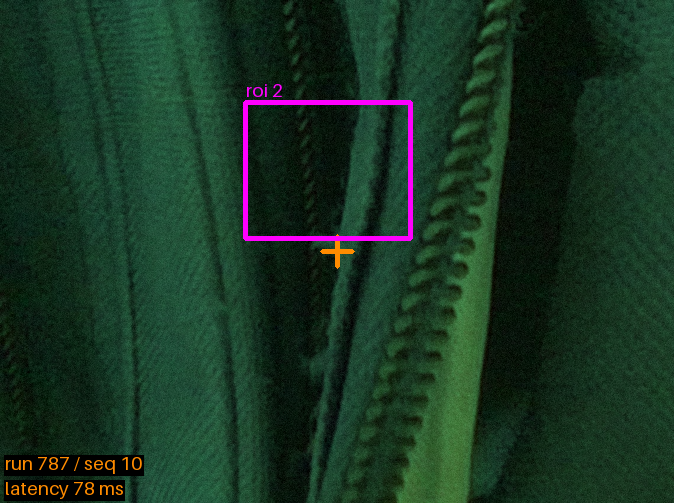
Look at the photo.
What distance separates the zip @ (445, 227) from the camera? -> Somewhere near 7.7 centimetres.
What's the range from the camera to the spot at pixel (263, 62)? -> 10.3 centimetres, roughly.
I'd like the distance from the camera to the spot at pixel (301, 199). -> Close to 10.9 centimetres.
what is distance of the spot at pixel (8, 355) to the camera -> It's about 12.5 centimetres away.
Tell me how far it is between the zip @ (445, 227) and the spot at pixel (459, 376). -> ~1.8 centimetres
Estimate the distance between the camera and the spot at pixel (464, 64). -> The depth is 7.5 centimetres.
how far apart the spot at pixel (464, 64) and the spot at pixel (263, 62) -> They're about 3.4 centimetres apart.
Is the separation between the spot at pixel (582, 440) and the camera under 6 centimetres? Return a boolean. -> False
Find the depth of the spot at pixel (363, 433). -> The depth is 7.6 centimetres.
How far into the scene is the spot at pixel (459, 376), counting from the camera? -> About 8.8 centimetres from the camera.
